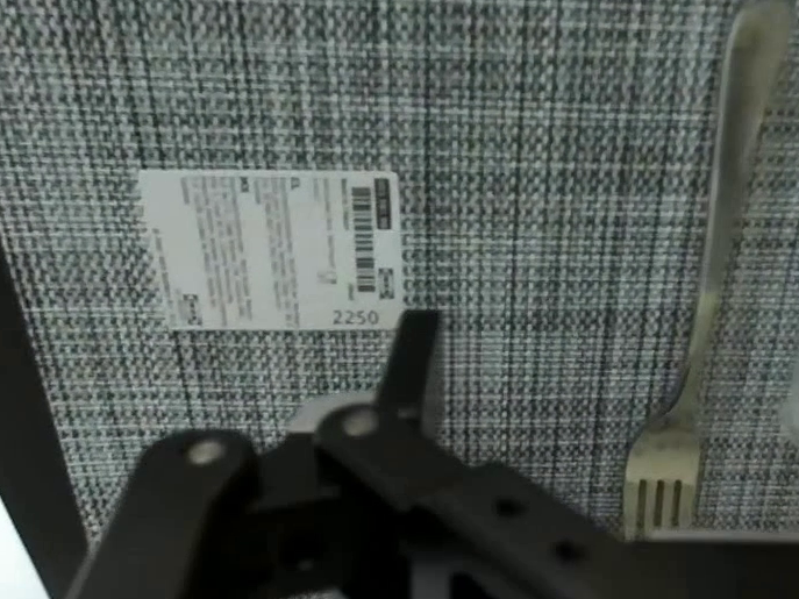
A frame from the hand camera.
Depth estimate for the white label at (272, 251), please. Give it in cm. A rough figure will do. That's 21 centimeters.
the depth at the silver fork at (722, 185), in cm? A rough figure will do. That's 20 centimeters.
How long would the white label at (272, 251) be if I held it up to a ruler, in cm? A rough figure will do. My estimate is 6 centimeters.
